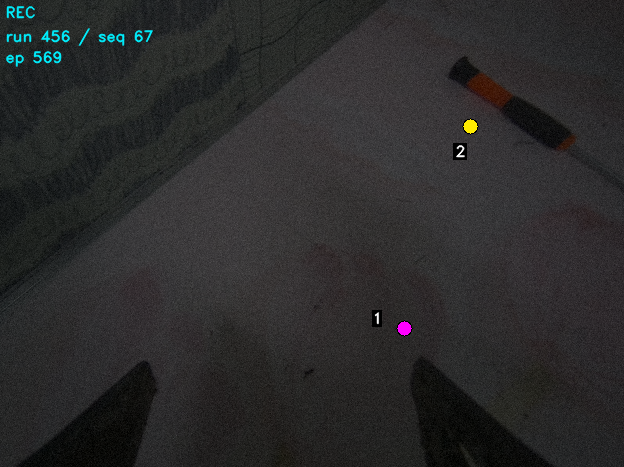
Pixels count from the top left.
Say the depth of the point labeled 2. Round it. 8 inches
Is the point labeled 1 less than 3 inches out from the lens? Nope
